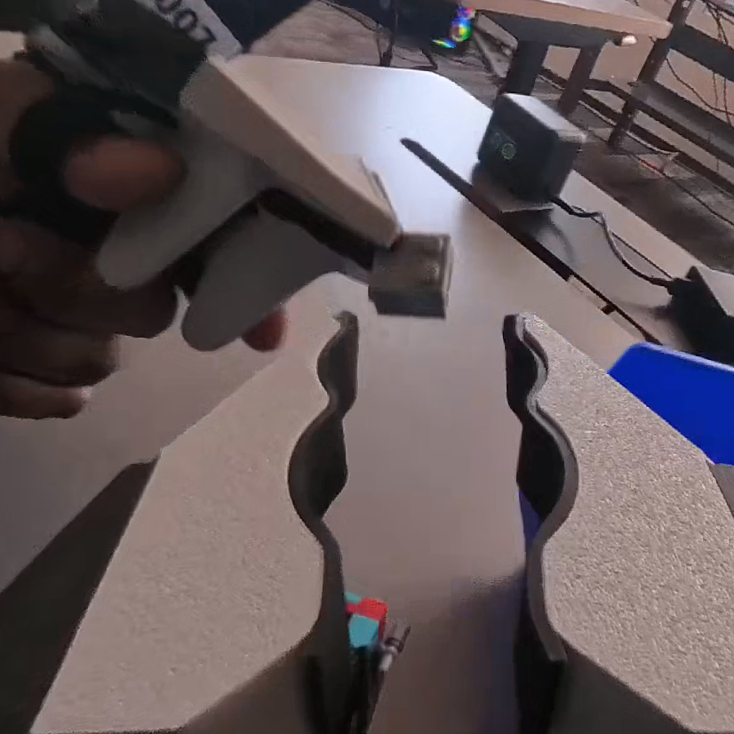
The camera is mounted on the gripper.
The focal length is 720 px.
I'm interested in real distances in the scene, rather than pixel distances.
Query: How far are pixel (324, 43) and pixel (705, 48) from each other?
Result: 68.1 inches
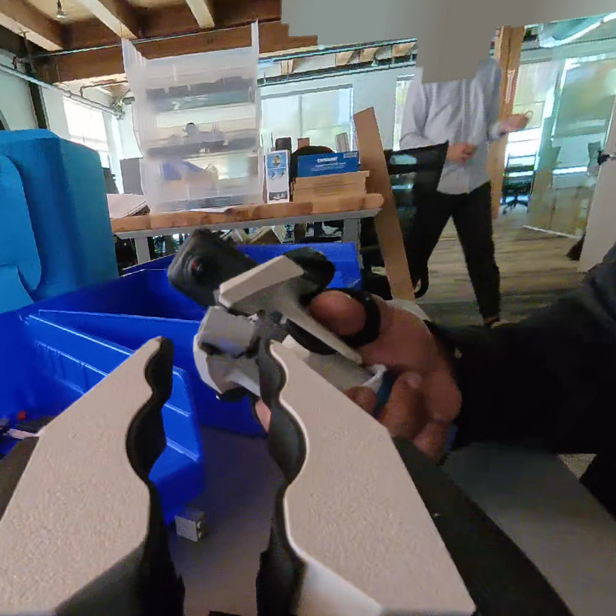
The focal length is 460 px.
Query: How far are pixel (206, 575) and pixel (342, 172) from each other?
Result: 59.5 inches
